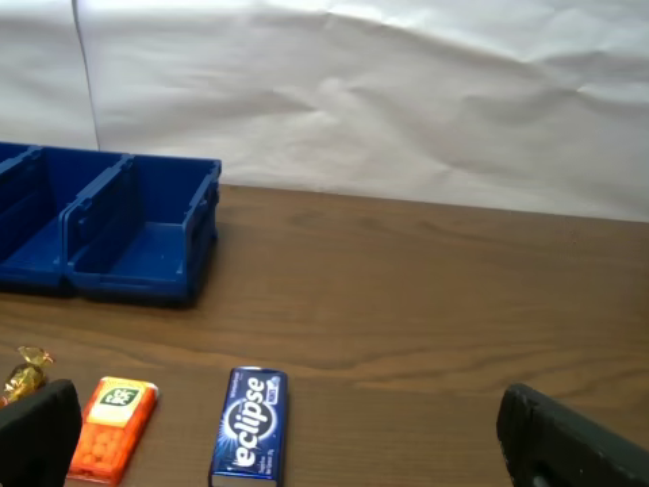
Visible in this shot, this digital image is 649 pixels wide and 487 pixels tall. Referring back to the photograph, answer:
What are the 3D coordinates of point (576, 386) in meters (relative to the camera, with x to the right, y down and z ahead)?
(0.195, 0.111, 0.356)

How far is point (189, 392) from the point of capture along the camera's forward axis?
0.30 metres

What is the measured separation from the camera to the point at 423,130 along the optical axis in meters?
0.58

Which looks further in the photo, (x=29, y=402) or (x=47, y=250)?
(x=47, y=250)

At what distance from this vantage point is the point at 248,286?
0.42 meters

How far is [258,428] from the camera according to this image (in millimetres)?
259

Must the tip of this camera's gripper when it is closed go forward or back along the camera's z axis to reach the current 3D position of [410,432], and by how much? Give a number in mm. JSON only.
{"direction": "forward", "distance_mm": 199}

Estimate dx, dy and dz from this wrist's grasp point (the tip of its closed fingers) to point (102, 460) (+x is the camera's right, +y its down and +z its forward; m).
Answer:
(-0.116, 0.089, 0.136)

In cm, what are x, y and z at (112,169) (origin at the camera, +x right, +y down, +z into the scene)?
(-20.4, -7.1, 41.2)

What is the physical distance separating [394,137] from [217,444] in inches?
17.60

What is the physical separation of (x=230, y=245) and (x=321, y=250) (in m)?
0.10

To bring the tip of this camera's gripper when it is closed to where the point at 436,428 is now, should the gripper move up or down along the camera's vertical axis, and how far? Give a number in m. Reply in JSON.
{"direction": "down", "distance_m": 0.093}

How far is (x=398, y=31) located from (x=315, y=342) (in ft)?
1.22

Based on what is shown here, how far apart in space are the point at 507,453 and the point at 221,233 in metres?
0.43

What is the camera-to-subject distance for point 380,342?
1.214 ft

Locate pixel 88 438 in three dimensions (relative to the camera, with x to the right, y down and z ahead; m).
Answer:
(-0.136, 0.113, 0.243)

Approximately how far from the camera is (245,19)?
0.51m

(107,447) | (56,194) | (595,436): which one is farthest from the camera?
(56,194)

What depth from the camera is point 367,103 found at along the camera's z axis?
22.04 inches

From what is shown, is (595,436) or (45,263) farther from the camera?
(45,263)

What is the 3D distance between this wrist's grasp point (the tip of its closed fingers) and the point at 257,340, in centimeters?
26.4

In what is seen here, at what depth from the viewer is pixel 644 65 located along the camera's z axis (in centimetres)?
54.4

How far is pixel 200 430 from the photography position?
276mm

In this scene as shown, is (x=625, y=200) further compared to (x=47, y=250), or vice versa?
(x=625, y=200)

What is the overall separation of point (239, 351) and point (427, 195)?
38.5 cm

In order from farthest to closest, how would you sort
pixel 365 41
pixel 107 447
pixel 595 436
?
pixel 365 41 > pixel 107 447 > pixel 595 436

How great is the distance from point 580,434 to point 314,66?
52.4 centimetres
